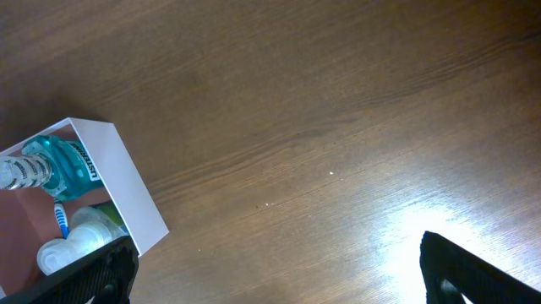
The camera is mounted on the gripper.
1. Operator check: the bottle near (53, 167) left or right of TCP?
Should be left.
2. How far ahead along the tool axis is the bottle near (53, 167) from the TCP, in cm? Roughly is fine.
18 centimetres forward.
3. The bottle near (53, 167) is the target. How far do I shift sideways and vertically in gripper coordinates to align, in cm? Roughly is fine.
You'd move 23 centimetres left and 6 centimetres down.
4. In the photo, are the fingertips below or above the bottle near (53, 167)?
The fingertips appear below the bottle near (53, 167) in the photo.
